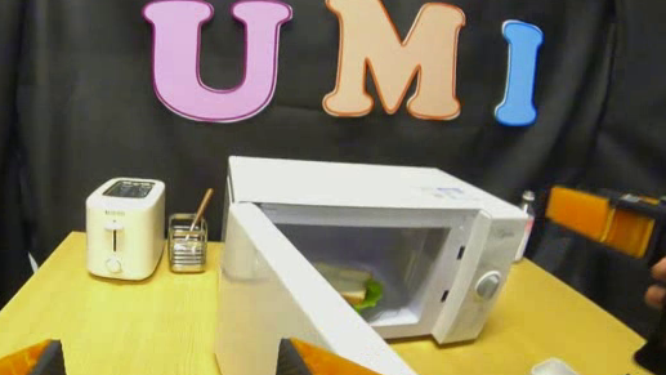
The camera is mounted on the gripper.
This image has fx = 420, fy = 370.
[request] Which is the closer of the two, point <514, 178> or point <49, 280>? Tell me briefly.
[reply] Point <49, 280>.
[request] Need depth of point <217, 57> from the camera. Tell me briefly.
[reply] Maybe 30.8 inches.
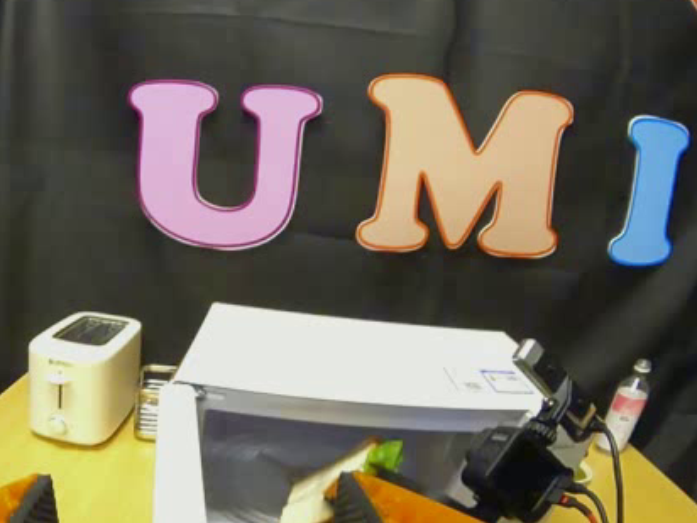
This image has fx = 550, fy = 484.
[request] Which is the closer of the two, point <616, 124> or point <97, 505>? Tell me briefly.
[reply] Point <97, 505>.
[request] Need depth of point <170, 109> from the camera. Tell me briefly.
[reply] Maybe 30.8 inches.
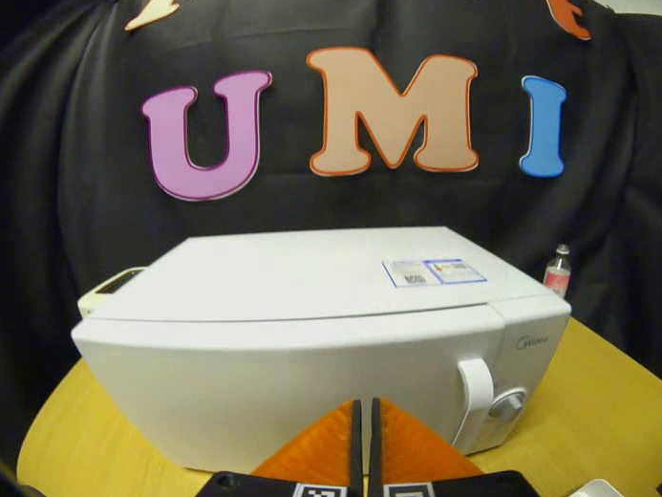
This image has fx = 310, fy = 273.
[request] Which is the closer of the two, point <459, 95> or point <406, 420>? Tell me briefly.
[reply] Point <406, 420>.
[request] Need depth of point <563, 416> from the camera. Tell me briefly.
[reply] Maybe 10.8 inches.
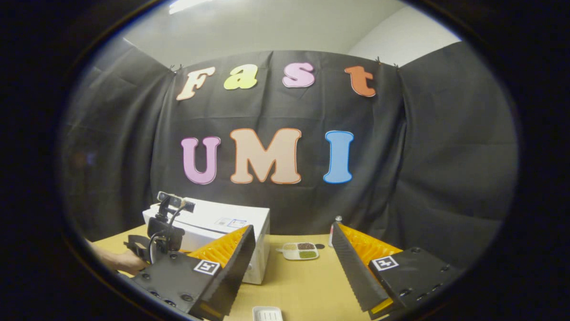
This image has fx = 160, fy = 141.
[request] Which is the closer of the two, point <290, 90> or point <300, 248>? Tell me briefly.
[reply] Point <300, 248>.
[request] Need depth of point <324, 229> from the camera. Tell me briefly.
[reply] Maybe 30.7 inches.
